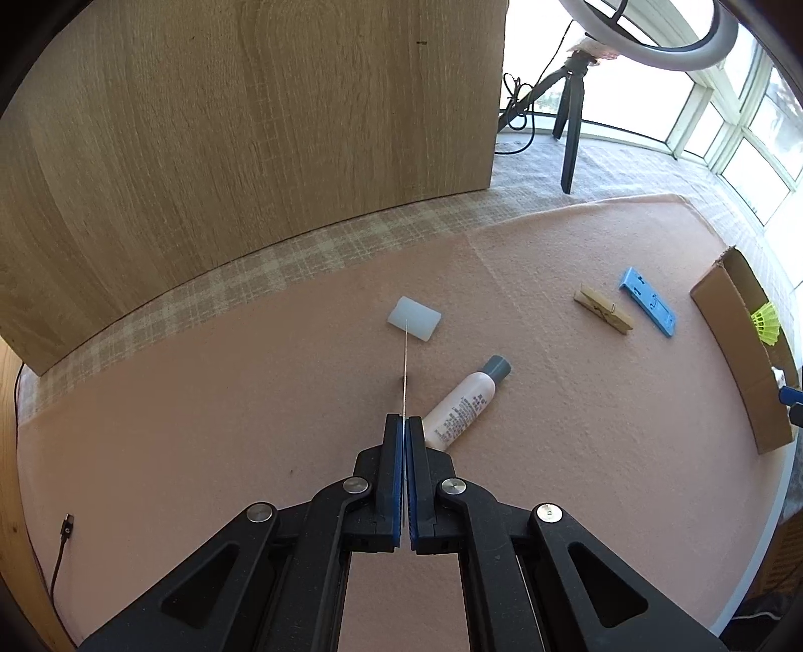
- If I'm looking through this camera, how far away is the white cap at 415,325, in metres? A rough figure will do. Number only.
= 0.19
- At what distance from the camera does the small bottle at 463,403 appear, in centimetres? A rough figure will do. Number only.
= 16
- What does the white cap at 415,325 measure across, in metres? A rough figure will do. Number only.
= 0.02
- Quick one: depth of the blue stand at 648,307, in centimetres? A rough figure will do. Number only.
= 22
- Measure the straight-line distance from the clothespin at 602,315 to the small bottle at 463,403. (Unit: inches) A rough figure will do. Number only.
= 6
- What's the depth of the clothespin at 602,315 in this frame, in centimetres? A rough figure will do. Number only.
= 22
